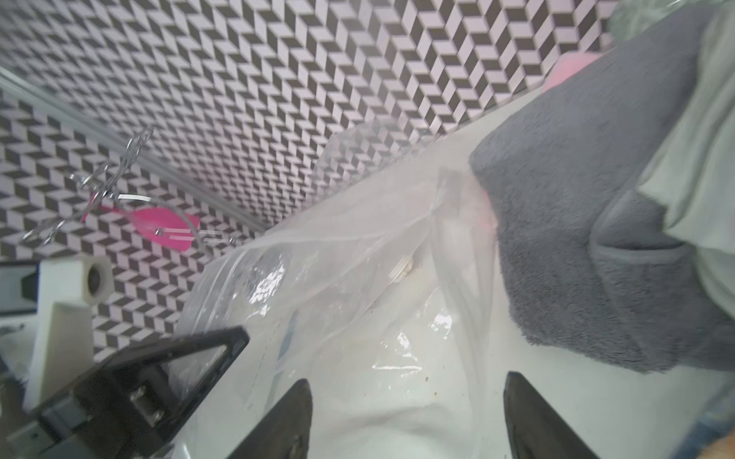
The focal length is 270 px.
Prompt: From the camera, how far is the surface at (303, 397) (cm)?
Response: I'd estimate 8.6 centimeters.

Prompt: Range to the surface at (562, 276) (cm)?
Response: It's about 18.7 centimeters away.

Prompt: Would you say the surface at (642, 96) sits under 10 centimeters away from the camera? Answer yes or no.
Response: no

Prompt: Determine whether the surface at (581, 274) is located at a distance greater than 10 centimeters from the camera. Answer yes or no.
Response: yes

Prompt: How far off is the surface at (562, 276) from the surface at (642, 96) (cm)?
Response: roughly 12.2 centimeters

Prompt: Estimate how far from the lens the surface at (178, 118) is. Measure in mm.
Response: 579 millimeters from the camera.

